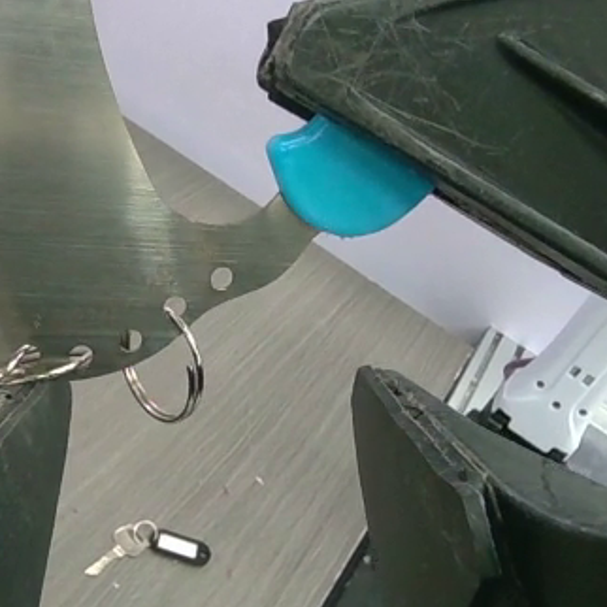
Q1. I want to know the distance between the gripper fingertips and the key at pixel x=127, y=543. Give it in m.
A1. Right now, the key at pixel x=127, y=543 is 0.439 m from the gripper tips.

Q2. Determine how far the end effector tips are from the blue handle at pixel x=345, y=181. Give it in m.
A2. Measured from the fingertips, the blue handle at pixel x=345, y=181 is 0.050 m away.

